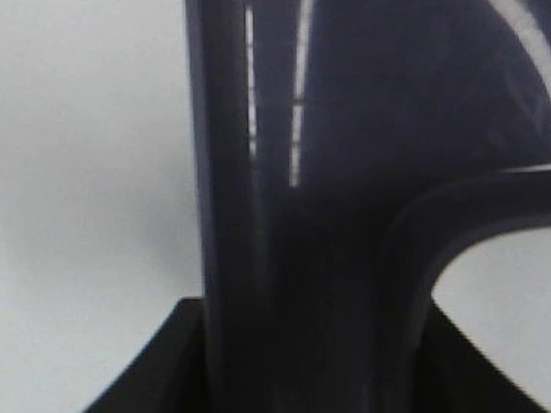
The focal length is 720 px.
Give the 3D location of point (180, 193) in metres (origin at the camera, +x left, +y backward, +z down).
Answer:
(0.023, -0.175, -0.003)

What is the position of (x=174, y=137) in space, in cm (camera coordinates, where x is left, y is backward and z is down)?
(2.4, -17.1, -1.6)

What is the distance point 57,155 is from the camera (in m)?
0.18

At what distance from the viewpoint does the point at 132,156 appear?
0.17m

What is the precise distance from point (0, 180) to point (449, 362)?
0.13 metres

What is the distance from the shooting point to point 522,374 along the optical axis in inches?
7.11

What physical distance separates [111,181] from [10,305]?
0.149 feet

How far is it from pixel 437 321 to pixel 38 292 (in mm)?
119

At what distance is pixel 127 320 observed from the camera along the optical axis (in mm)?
189

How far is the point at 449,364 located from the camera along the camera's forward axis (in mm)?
94

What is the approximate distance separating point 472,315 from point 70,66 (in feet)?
0.37

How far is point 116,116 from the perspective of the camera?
0.17m

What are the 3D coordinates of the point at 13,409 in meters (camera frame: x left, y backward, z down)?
(0.071, -0.203, 0.055)

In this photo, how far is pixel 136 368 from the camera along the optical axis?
0.10m

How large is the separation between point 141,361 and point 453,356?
0.04 m

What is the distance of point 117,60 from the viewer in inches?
6.53

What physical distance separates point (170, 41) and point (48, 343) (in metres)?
0.09

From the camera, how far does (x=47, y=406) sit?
0.661ft
